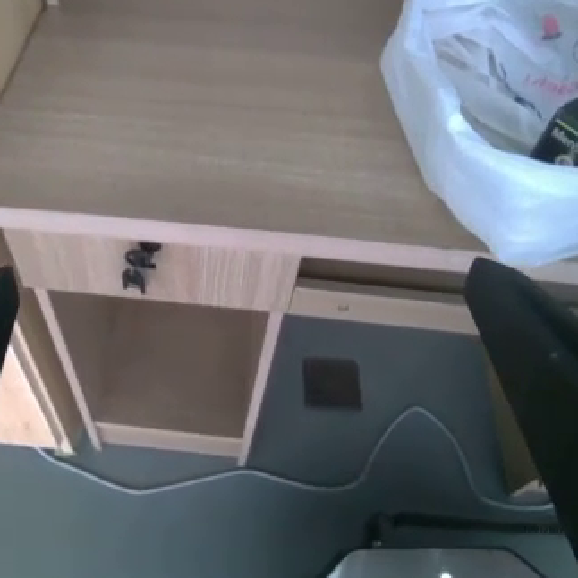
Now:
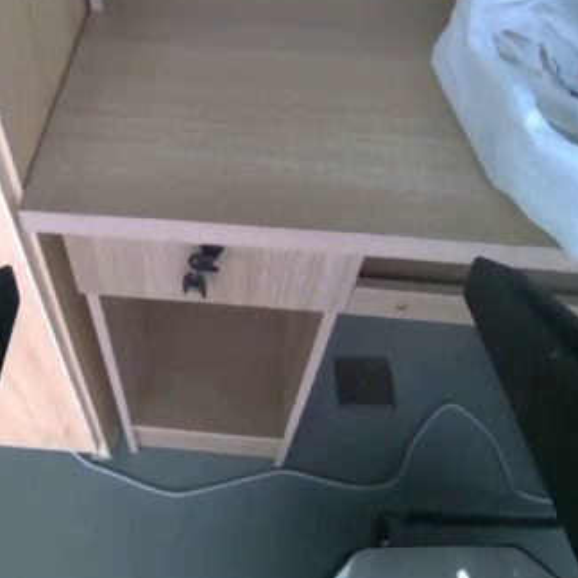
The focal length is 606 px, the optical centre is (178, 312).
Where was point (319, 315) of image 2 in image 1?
[265, 315]
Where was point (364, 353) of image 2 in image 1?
[331, 355]
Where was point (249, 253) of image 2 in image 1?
[187, 250]
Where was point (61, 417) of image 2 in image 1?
[19, 412]
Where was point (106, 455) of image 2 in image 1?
[69, 451]
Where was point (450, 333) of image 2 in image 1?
[419, 337]
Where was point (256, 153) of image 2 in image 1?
[197, 150]
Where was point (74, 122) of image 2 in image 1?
[18, 116]
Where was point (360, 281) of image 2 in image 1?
[300, 282]
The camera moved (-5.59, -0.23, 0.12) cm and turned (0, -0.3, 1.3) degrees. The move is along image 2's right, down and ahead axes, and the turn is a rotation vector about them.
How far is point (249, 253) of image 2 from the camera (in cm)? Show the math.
In image 1: (187, 250)
Lens distortion: small
Without the rotation = (187, 250) rotated by (0, 0.3, -1.3) degrees = (189, 250)
Disparity in x = 189 − 249 = -60 px
Pixels from centre = 189 − 178 = 11 px
Depth = (focal length × move right − pixels from centre × move ahead) / disparity = (606 × (-5.59) − 11 × 0.12) / (-60) = (-3387.54 − 1.32) / (-60) = -3388.86 / (-60) = 56.5 cm
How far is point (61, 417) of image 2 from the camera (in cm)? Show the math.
In image 1: (19, 412)
Lens distortion: small
Without the rotation = (19, 412) rotated by (0, 0.3, -1.3) degrees = (25, 415)
Disparity in x = 25 − 61 = -36 px
Pixels from centre = 25 − 178 = -153 px
Depth = (focal length × move right − pixels from centre × move ahead) / disparity = (606 × (-5.59) − (-153) × 0.12) / (-36) = (-3387.54 − (-18.36)) / (-36) = -3369.18 / (-36) = 93.6 cm
